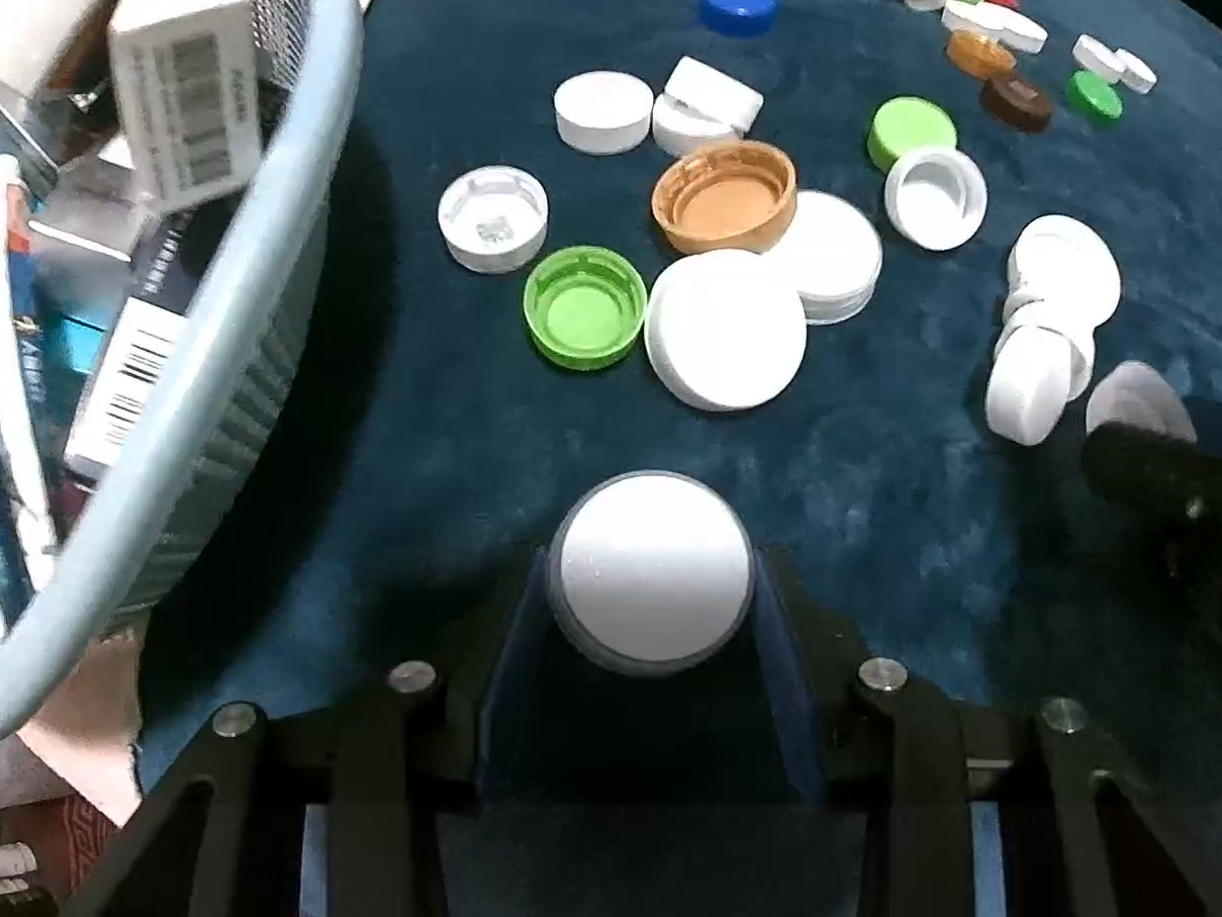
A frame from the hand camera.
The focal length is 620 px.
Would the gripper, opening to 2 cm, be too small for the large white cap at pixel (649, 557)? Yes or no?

yes

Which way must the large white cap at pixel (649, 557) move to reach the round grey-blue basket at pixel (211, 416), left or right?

left

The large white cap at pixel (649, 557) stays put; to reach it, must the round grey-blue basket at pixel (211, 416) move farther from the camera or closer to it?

farther

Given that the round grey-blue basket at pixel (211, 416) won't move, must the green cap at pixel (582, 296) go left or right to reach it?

left

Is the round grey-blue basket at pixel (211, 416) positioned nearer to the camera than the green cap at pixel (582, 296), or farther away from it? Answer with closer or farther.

closer

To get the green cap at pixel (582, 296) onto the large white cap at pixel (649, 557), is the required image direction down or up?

down

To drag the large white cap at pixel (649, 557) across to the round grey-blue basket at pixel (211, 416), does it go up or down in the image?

up

